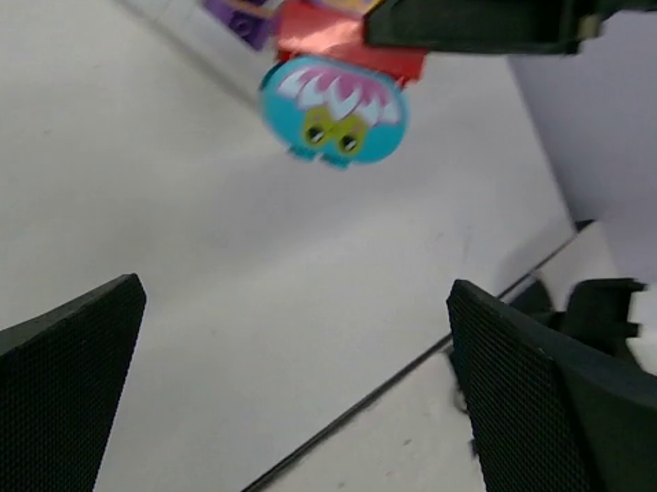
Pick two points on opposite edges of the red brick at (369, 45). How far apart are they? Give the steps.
Physical size ≈ 6.3 cm
Edges: (277, 26), (424, 57)
Size in the image = √((424 − 277)² + (57 − 26)²) = 150 px
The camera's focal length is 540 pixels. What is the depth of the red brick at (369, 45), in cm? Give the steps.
Distance = focal length × physical size / size in the image = 540 × 6.3 / 150 = 22.7 cm
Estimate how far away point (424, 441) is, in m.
0.49
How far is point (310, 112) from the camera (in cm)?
22.1
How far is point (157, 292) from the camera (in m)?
0.38
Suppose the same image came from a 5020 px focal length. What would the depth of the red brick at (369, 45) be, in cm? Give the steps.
Distance = focal length × physical size / size in the image = 5020 × 6.3 / 150 = 210.8 cm
